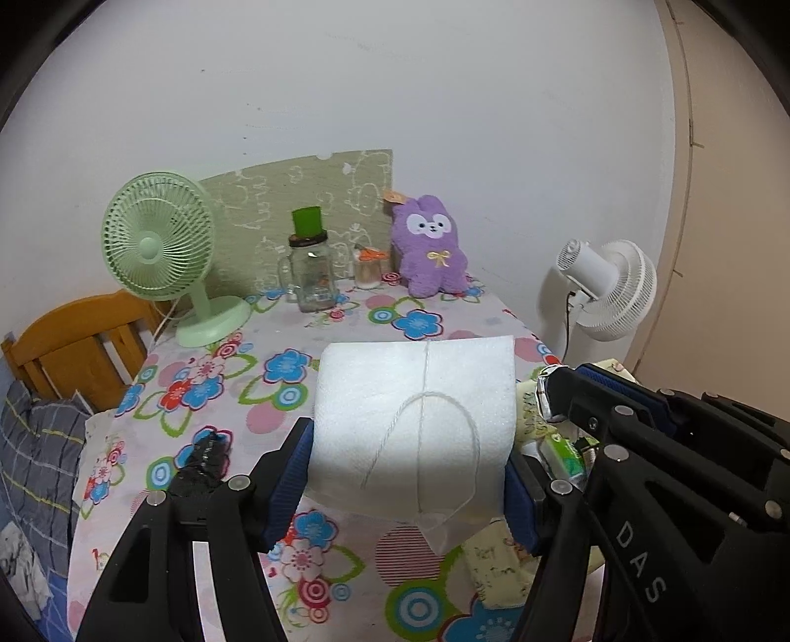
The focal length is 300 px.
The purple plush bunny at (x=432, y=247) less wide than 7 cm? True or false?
false
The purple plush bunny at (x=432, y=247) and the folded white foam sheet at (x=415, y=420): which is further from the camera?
the purple plush bunny
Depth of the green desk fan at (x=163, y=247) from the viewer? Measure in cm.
about 32.5 cm
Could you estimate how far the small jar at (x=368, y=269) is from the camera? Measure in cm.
about 58.7 cm
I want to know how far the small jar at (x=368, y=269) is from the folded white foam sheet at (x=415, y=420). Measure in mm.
about 524 mm
